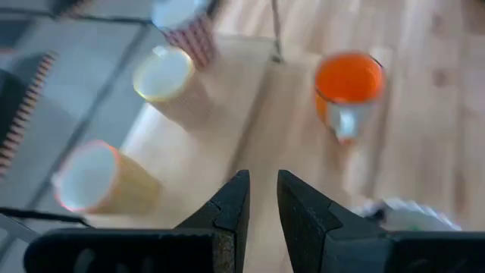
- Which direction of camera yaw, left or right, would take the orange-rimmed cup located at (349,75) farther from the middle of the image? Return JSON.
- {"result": "left"}
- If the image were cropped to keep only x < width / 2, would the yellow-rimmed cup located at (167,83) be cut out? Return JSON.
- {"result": "no"}
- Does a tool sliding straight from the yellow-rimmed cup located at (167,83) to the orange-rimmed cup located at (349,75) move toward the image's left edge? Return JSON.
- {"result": "no"}
